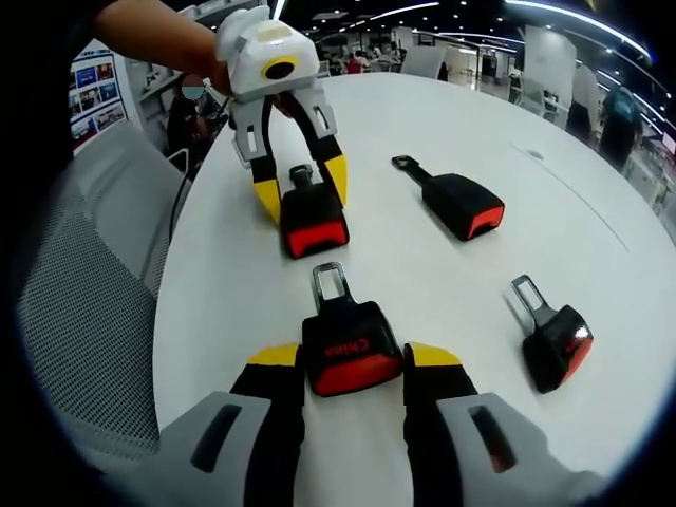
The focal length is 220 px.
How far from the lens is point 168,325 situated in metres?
0.140

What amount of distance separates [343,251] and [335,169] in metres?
0.079

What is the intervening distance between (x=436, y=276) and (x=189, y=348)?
193 millimetres

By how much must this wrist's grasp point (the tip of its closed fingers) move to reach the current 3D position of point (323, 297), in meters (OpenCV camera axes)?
(-0.018, -0.029, 0.021)

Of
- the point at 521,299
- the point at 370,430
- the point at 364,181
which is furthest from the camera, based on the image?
the point at 364,181

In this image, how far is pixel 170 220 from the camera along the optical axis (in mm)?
261

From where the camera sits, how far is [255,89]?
0.444 feet

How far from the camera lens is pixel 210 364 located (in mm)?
119

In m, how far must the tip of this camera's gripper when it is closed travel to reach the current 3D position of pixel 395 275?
0.061

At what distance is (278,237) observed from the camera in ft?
0.641

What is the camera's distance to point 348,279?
15.7 centimetres

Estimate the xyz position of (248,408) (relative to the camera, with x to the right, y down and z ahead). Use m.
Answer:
(-0.030, 0.051, 0.053)

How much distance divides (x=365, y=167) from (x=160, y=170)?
342 mm

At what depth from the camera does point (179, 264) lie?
0.618ft

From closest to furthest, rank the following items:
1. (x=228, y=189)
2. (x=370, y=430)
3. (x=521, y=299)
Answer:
1. (x=370, y=430)
2. (x=521, y=299)
3. (x=228, y=189)

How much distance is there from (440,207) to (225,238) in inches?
8.19

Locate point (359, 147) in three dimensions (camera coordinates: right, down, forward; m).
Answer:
(0.023, -0.150, 0.307)

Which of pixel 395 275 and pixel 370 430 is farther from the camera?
pixel 395 275

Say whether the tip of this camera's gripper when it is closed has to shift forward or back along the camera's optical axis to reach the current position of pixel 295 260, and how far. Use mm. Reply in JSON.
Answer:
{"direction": "forward", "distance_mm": 49}

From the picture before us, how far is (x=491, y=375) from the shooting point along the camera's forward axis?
9.6 cm

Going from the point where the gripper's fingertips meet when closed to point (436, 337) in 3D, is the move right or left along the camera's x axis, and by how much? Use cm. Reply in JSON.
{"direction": "right", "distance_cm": 5.2}

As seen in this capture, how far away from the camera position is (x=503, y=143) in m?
0.312

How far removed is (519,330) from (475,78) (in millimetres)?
6228

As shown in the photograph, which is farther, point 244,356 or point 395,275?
point 395,275

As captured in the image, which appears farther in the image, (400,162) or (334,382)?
(400,162)

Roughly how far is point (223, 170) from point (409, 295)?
354 millimetres

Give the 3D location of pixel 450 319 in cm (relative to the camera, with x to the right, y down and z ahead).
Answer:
(6.8, 4.5, 12.6)
